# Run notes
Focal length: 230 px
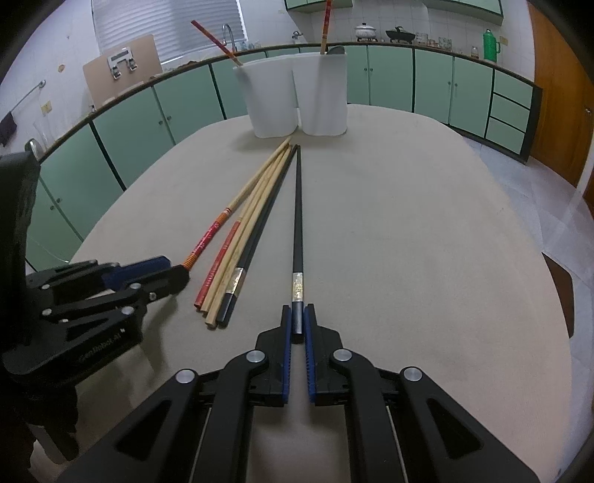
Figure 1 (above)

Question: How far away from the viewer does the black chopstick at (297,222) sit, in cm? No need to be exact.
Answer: roughly 17 cm

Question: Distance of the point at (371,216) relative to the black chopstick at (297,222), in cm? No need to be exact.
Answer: roughly 6 cm

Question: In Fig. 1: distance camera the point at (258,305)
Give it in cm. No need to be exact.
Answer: roughly 13 cm

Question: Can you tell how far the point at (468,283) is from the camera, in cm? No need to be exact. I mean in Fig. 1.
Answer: roughly 12 cm

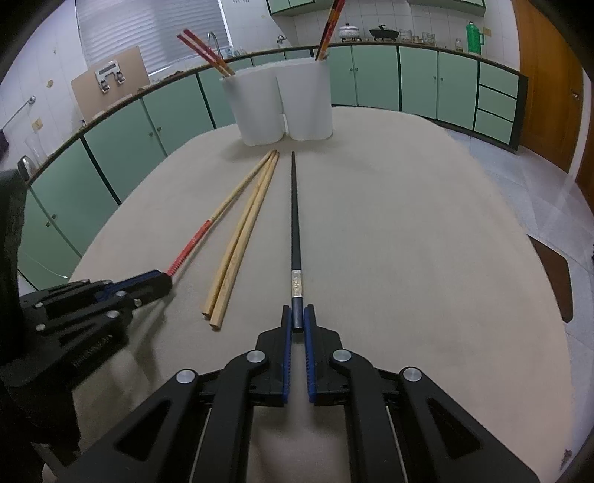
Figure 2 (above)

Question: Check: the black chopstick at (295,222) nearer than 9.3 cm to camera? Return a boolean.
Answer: false

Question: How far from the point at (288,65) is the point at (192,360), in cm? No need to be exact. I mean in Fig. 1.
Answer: roughly 31 cm

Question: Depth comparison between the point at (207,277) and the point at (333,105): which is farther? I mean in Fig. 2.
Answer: the point at (333,105)

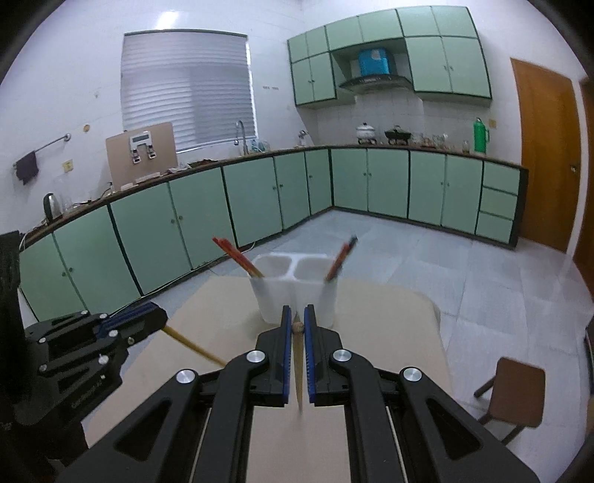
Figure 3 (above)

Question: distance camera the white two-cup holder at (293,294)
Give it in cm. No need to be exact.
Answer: roughly 37 cm

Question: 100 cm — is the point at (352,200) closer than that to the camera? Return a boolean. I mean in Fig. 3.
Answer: false

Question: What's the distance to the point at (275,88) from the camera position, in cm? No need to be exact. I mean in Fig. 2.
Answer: roughly 24 cm

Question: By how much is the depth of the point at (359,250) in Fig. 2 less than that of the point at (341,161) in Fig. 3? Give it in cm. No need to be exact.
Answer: 219 cm

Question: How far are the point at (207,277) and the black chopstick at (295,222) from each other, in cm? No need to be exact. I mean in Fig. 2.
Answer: roughly 8 cm

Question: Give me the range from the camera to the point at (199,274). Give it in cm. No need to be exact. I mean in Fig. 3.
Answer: roughly 161 cm

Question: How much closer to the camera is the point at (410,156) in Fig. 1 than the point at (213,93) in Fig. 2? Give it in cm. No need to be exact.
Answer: 103 cm

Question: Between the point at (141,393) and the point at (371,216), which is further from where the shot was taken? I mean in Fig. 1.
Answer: the point at (371,216)

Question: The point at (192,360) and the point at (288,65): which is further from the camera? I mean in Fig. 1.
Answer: the point at (288,65)

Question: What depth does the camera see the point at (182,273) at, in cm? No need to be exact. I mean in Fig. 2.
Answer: roughly 17 cm

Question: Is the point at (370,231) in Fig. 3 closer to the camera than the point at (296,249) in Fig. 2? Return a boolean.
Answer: false

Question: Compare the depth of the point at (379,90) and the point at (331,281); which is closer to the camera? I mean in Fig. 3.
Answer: the point at (331,281)

